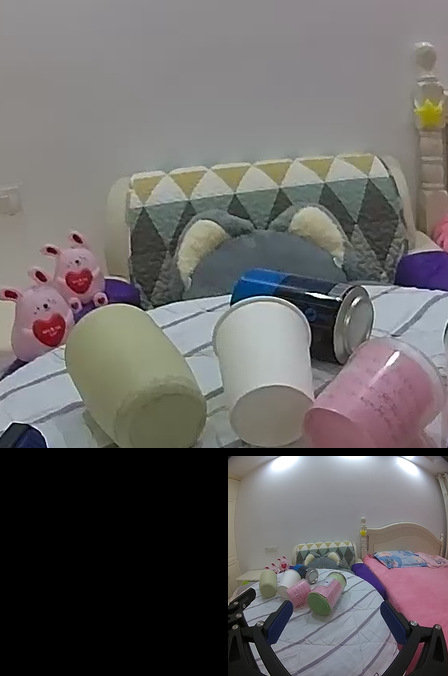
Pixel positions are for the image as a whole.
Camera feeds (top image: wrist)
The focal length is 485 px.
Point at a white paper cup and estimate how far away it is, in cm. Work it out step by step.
Location: (263, 372)
Opposite edges: (221, 374), (311, 368)
Size in the image = sqrt((311 - 221)**2 + (374 - 368)**2) = 90 px
Physical size ~ 5.8 cm
Depth = focal length * physical size / size in the image = 485 * 5.8 / 90 = 31.3 cm
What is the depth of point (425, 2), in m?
1.097
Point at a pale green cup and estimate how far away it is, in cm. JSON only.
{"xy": [134, 380], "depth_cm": 27.8}
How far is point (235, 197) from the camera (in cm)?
111.8
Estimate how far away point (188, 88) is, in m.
1.192
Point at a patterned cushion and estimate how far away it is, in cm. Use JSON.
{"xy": [267, 227], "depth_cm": 105.8}
